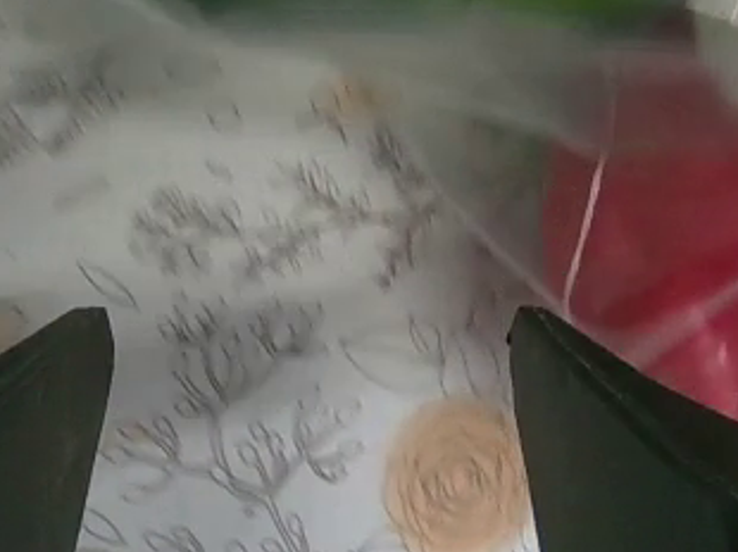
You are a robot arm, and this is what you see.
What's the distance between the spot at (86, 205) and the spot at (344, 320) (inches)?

approx 2.4 inches

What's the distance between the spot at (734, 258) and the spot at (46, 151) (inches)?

approx 4.9 inches

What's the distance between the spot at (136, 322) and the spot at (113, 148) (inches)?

approx 1.4 inches

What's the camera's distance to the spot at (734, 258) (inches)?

The depth is 5.9 inches.

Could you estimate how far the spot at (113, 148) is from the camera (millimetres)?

It's 182 millimetres away.

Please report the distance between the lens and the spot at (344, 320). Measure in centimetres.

Its depth is about 20.4 centimetres.

